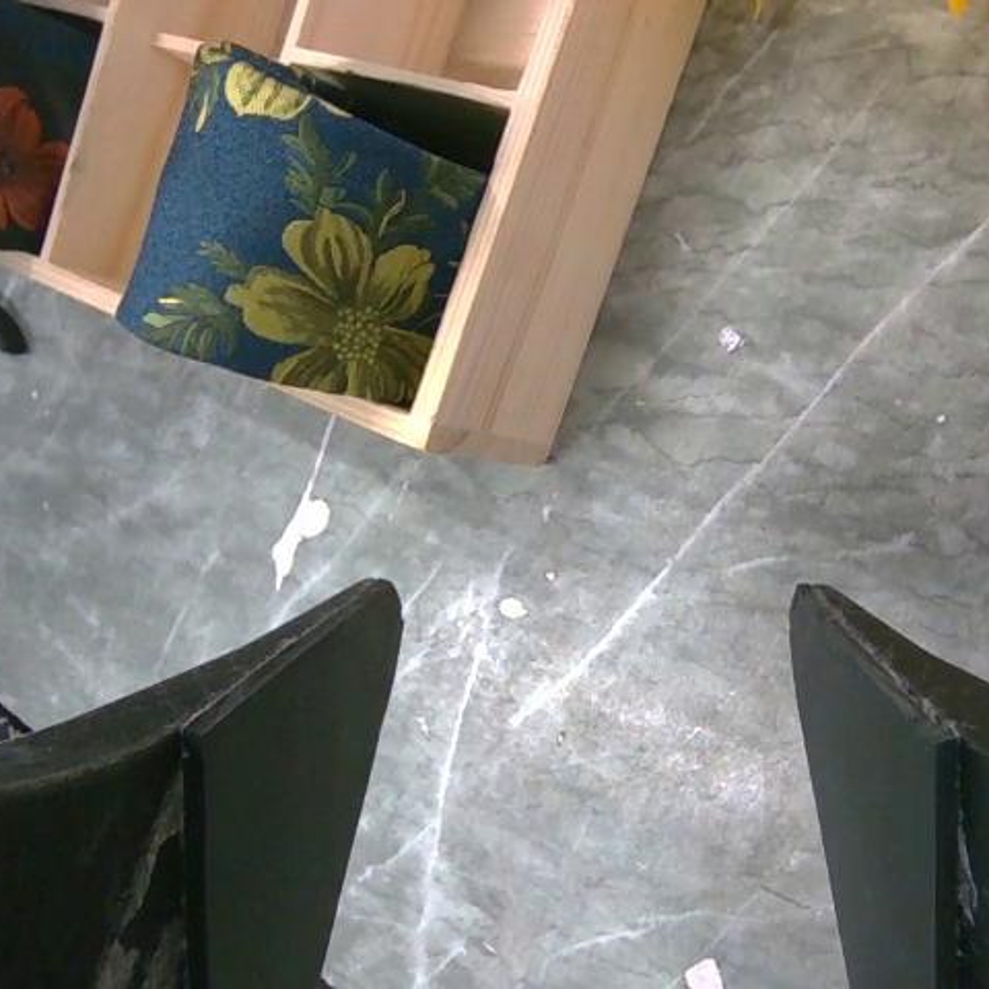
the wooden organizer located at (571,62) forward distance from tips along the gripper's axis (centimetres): 11.8
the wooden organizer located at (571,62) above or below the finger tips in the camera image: above
